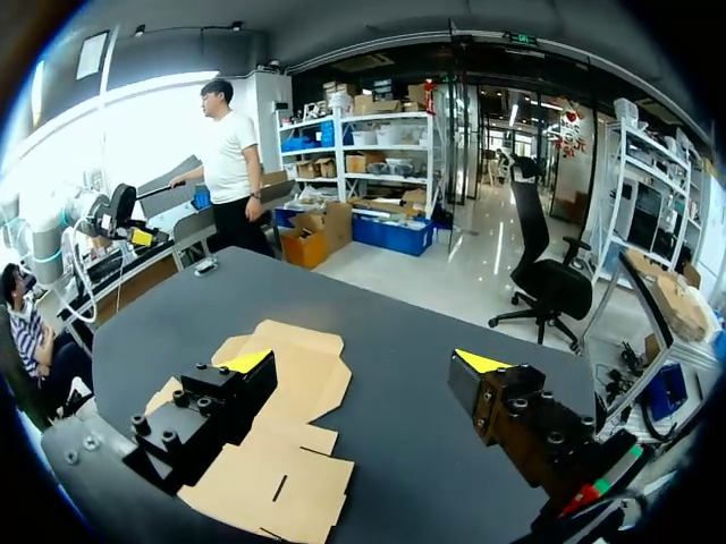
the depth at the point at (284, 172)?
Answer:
228.0 centimeters
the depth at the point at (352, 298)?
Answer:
53.5 centimeters
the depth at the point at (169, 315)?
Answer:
47.9 centimeters
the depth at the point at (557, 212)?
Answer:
314.0 centimeters
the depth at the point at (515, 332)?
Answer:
129.7 centimeters
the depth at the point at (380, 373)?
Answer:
35.8 centimeters
